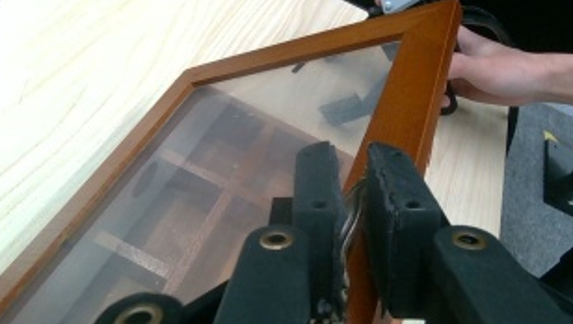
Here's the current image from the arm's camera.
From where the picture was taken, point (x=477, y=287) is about 0.06 metres away.
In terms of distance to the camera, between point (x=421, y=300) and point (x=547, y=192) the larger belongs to point (x=547, y=192).
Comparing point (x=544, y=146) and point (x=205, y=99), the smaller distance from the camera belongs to point (x=205, y=99).
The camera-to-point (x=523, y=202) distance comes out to 1.35 metres.
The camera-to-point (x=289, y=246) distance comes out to 0.07 metres.
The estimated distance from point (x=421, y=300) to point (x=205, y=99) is 0.25 metres.
